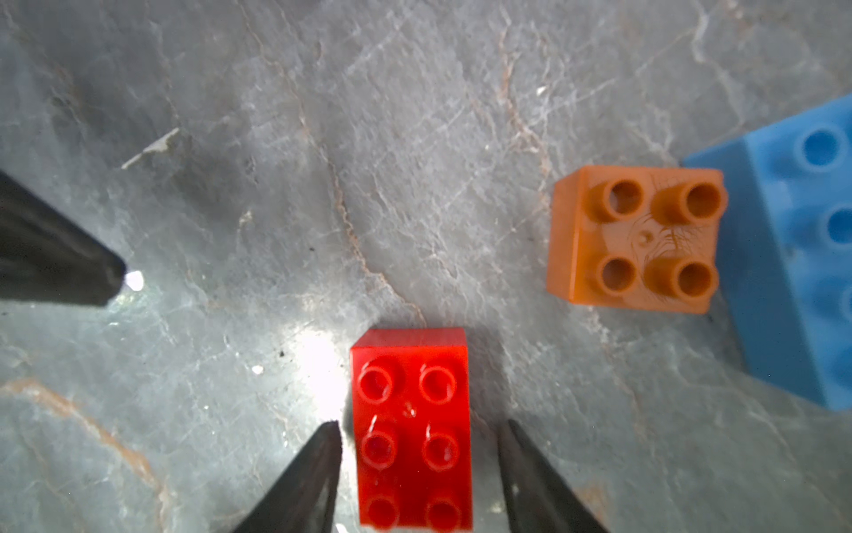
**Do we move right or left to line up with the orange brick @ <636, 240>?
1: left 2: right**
2

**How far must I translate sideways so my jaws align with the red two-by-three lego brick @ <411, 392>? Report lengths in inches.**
0.1 in left

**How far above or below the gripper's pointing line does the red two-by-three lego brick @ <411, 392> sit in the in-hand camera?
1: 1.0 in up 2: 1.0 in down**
1

